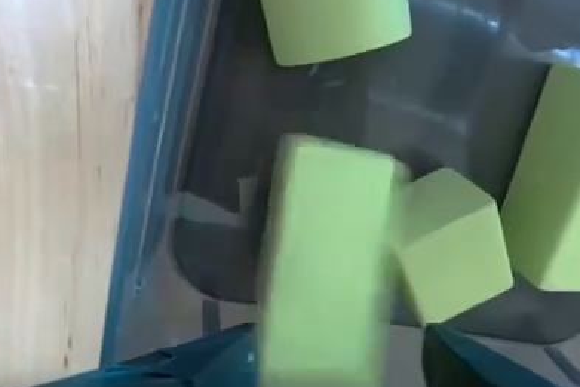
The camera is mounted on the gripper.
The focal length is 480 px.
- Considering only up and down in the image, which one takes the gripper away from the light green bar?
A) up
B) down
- B) down
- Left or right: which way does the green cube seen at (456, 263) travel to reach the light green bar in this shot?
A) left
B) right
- A) left
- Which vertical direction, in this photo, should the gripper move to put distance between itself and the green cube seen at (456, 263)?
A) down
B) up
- A) down
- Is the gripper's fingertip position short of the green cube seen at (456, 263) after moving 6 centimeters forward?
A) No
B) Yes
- A) No
